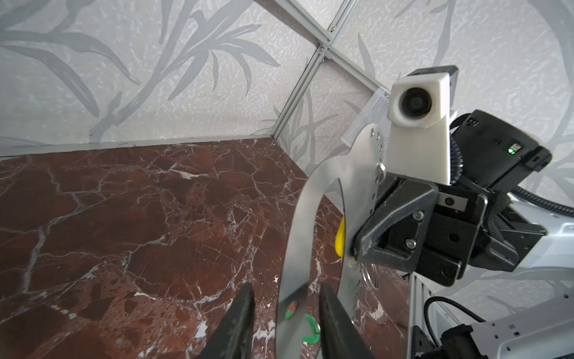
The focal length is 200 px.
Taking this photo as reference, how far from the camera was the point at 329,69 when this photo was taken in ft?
2.43

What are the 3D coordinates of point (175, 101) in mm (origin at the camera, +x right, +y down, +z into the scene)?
(-269, -176, 487)

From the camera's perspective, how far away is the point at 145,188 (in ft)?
1.28

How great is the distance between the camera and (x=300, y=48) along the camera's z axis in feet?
2.21

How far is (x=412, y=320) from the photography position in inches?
21.39

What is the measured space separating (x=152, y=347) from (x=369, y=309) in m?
0.45

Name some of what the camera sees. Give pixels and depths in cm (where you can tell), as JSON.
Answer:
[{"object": "yellow key", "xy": [341, 238], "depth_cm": 12.0}, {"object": "green key", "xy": [310, 328]}]

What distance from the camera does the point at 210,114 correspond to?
59.2cm

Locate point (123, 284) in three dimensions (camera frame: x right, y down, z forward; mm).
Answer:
(-225, 136, 277)

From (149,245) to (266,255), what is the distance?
21.7cm

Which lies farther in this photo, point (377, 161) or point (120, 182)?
point (120, 182)

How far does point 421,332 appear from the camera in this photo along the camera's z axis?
1.706 ft

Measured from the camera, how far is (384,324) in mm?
484

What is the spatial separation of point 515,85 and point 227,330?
2.606 ft

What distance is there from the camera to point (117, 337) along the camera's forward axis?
24.2cm

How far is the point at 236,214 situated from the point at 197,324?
213 millimetres

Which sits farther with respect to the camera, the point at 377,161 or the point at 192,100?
the point at 192,100

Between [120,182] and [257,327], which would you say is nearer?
[257,327]
